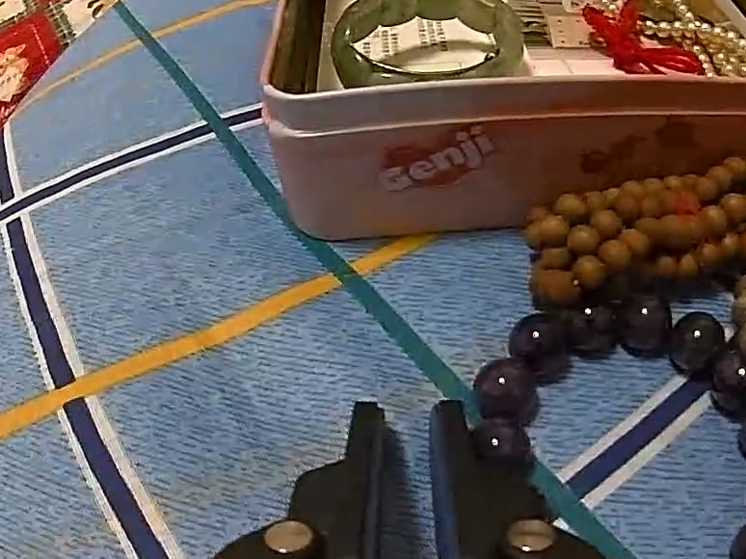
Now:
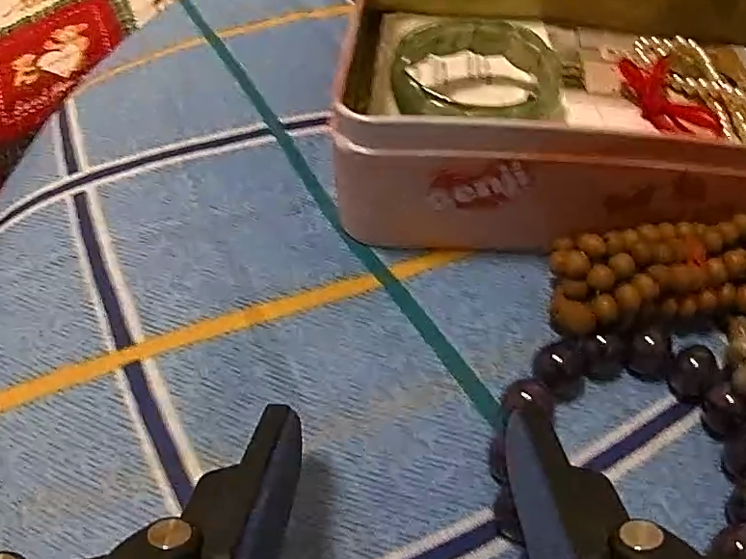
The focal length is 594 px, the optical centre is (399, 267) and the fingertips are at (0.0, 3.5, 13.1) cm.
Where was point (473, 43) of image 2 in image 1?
[421, 7]
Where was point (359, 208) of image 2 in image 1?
[308, 199]
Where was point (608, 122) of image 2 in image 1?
[575, 73]
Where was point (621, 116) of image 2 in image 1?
[590, 67]
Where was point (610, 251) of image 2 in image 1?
[591, 210]
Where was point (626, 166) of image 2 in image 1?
[599, 117]
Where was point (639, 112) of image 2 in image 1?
[611, 62]
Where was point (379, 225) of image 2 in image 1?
[332, 215]
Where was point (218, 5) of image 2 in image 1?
[153, 5]
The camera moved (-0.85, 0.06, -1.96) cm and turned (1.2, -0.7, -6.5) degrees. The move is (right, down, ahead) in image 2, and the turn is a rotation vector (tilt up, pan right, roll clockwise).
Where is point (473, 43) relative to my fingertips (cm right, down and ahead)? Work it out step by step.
Same point in image 1: (421, 7)
Lens distortion: noticeable, but triangulation still works here
With the camera's turn undone = (421, 7) rotated by (-1.2, 0.7, 6.5) degrees = (456, 26)
Shift in x = 456 − 473 = -17 px
Pixels from centre = 456 − 399 = 57 px
Depth = (focal length × move right − pixels from centre × move ahead) / shift = (594 × (-0.85) − 57 × (-1.96)) / (-17) = (-504.9 − (-111.72)) / (-17) = -393.18 / (-17) = 23.1 cm
Right of the camera ≈ 3.0 cm
Down from the camera ≈ -9.2 cm
From the fingertips = (right, down, depth) − fingertips = (3.0, -9.2, 23.1) − (0.0, 3.5, 13.1) = (3.0, -12.7, 10.0) cm
Is that point where the fingertips would close? no
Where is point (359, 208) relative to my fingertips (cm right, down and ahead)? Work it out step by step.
Same point in image 1: (308, 199)
Lens distortion: small
With the camera's turn undone = (308, 199) rotated by (-1.2, 0.7, 6.5) degrees = (323, 202)
Shift in x = 323 − 359 = -36 px
Pixels from centre = 323 − 399 = -76 px
Depth = (focal length × move right − pixels from centre × move ahead) / shift = (594 × (-0.85) − (-76) × (-1.96)) / (-36) = (-504.9 − 148.96) / (-36) = -653.86 / (-36) = 18.2 cm
Right of the camera = (x − centre x) × depth / focal length = (359 − 399) × 18.2 / 594 = -1.2 cm
Down from the camera = (y − centre y) × depth / focal length = (208 − 267) × 18.2 / 594 = -1.8 cm
From the fingertips = (right, down, depth) − fingertips = (-1.2, -1.8, 18.2) − (0.0, 3.5, 13.1) = (-1.2, -5.3, 5.1) cm
Is that point where the fingertips would close? no
